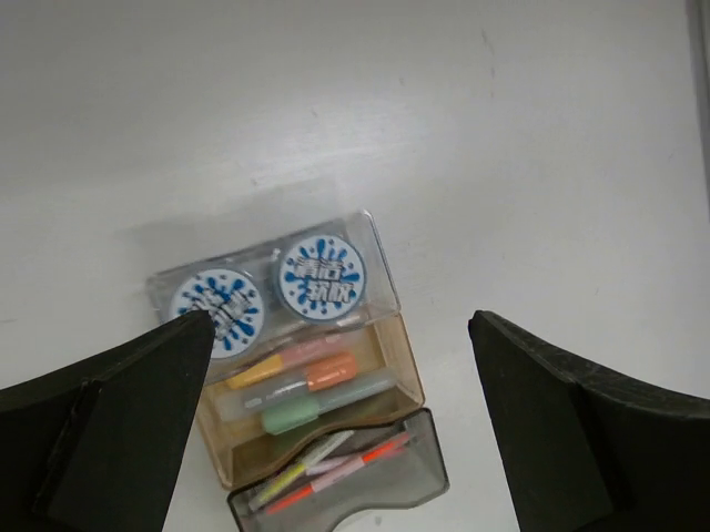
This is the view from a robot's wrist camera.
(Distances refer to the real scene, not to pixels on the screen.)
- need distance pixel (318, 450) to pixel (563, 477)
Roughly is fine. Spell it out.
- thirty-two centimetres
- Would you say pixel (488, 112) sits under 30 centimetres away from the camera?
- no
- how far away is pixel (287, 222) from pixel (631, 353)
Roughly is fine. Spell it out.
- forty-one centimetres
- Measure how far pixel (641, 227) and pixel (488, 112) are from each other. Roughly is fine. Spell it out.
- twenty-three centimetres
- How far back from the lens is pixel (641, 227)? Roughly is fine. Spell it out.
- forty-eight centimetres
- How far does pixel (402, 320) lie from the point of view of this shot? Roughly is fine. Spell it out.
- forty centimetres
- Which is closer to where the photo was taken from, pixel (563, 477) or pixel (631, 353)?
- pixel (563, 477)
